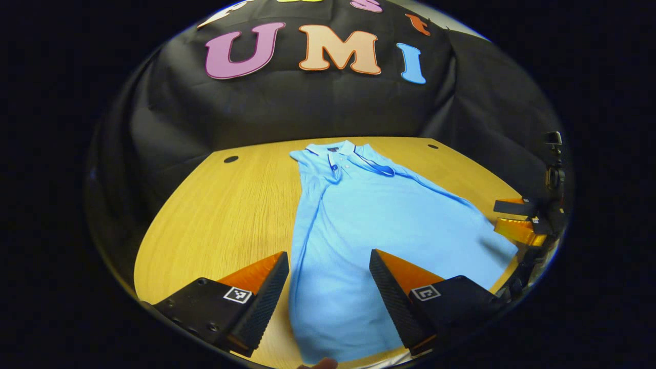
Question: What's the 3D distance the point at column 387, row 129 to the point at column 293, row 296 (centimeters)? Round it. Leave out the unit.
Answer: 76

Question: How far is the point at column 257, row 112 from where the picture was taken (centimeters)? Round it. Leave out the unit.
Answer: 51

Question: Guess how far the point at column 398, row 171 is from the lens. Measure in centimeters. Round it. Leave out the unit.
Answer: 38

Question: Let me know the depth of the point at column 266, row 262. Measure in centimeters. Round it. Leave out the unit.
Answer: 12

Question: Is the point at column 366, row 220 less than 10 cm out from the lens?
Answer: nope

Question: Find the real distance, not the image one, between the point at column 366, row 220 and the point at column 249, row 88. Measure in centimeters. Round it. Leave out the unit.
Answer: 61

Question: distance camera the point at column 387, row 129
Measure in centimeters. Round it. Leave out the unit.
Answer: 68

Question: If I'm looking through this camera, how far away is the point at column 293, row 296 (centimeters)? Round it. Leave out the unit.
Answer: 14

